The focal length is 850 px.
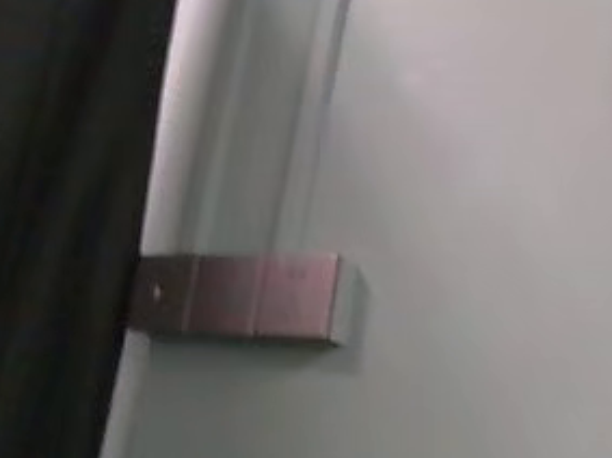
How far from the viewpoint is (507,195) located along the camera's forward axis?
0.823m

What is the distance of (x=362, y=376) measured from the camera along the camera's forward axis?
85.4 centimetres

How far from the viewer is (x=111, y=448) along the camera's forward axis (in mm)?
984

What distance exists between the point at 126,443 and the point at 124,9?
1.672ft

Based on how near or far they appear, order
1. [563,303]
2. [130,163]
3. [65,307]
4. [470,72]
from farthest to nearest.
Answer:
[130,163] > [65,307] > [470,72] > [563,303]

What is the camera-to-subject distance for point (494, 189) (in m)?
0.835

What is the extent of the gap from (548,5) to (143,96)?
501 millimetres

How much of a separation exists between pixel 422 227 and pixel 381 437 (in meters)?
0.211

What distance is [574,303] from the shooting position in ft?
2.479

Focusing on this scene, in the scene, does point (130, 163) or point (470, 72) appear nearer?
point (470, 72)

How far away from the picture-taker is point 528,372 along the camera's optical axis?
0.761 m

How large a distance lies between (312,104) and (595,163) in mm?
350

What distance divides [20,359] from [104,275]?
121 millimetres

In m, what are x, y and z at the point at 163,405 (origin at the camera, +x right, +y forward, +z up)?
(-0.152, 0.980, -0.193)

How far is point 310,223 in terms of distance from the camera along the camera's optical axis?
944 mm

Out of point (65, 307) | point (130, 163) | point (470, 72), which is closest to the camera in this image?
point (470, 72)

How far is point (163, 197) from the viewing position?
1.064 metres

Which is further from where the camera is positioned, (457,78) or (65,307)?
(65,307)

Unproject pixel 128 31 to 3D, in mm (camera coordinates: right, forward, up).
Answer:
(-209, 1072, 239)

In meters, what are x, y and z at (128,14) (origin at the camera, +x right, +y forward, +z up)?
(-0.209, 1.074, 0.261)

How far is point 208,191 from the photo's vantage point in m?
1.036

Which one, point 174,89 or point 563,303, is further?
point 174,89

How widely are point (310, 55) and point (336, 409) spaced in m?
0.417
